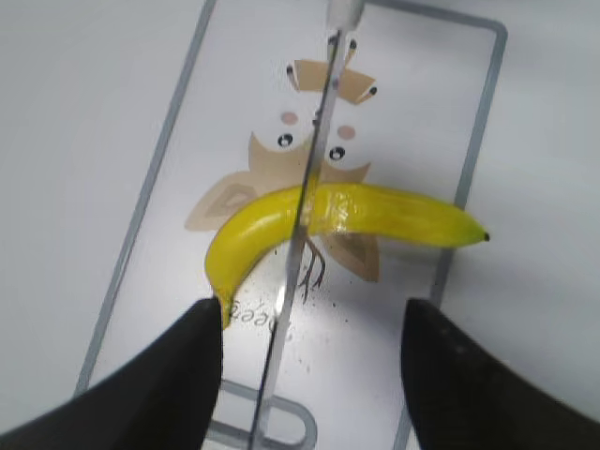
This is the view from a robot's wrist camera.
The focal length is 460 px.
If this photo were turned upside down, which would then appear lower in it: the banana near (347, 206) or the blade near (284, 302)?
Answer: the banana
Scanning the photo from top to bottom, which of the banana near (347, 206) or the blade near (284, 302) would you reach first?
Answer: the banana
